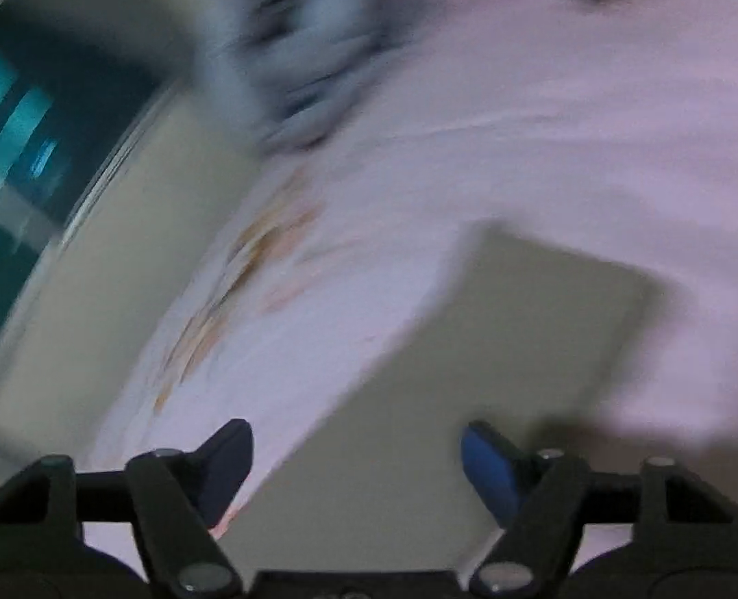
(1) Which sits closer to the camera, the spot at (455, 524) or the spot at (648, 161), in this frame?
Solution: The spot at (455, 524)
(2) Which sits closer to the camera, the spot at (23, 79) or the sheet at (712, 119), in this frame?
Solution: The sheet at (712, 119)
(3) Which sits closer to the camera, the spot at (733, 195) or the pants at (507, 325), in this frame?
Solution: The spot at (733, 195)
